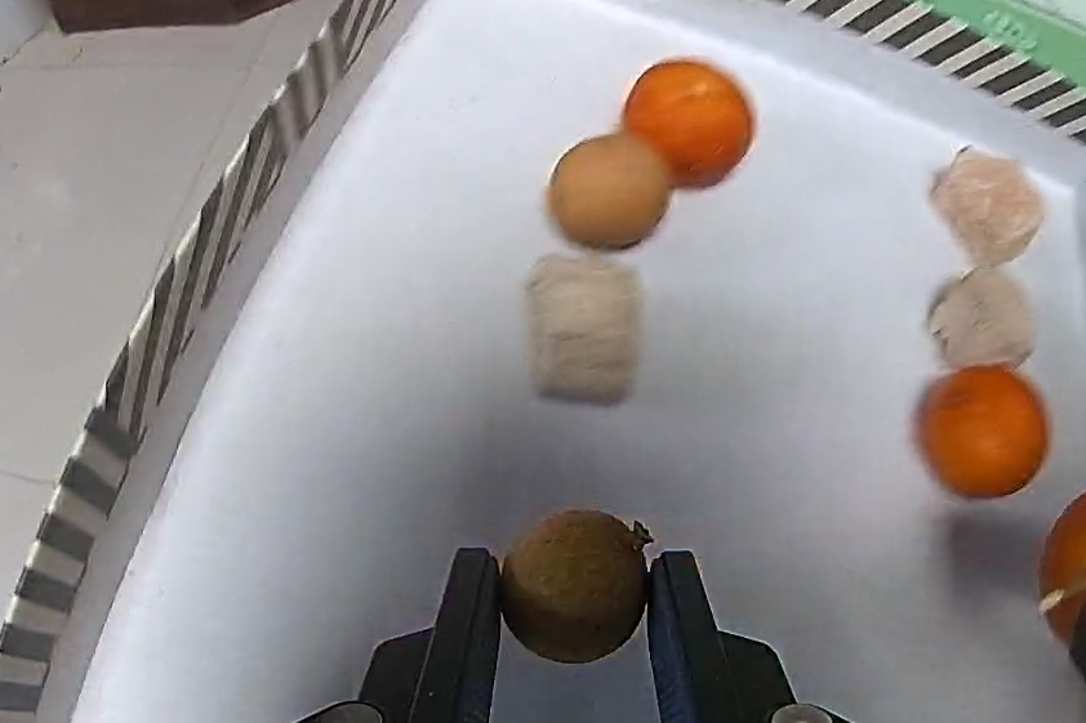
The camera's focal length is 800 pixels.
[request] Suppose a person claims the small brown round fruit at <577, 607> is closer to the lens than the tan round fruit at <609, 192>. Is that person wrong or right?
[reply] right
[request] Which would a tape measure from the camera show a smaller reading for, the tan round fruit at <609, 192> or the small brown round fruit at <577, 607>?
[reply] the small brown round fruit
